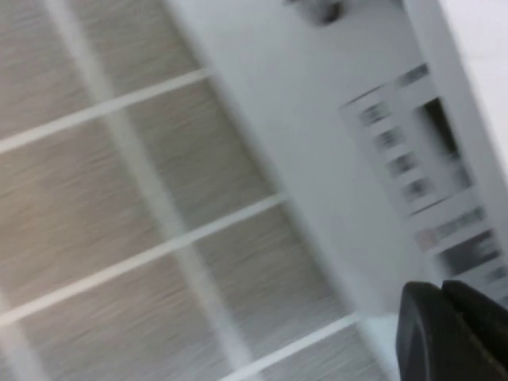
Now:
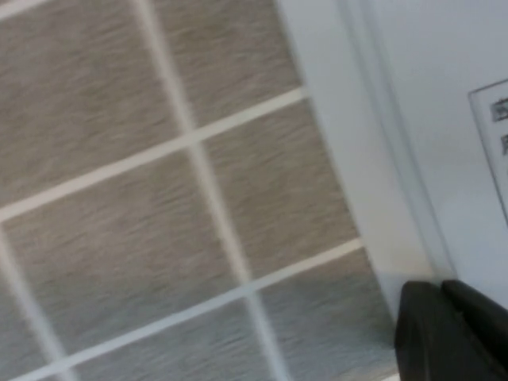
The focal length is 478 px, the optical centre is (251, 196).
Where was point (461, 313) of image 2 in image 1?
on the gripper
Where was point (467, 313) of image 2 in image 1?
on the gripper
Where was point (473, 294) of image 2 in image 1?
on the gripper
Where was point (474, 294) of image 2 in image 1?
on the gripper
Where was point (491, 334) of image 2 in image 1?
on the gripper
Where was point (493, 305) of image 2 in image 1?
on the gripper
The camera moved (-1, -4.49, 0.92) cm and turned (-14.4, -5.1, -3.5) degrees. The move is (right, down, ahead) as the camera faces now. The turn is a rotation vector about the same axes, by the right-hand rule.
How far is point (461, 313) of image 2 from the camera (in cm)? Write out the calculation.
In image 1: it moves with the camera, so can't triangulate
Depth by eye ≈ 9.7 cm
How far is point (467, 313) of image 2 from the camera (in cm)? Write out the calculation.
In image 1: it moves with the camera, so can't triangulate
Depth by eye ≈ 9.6 cm
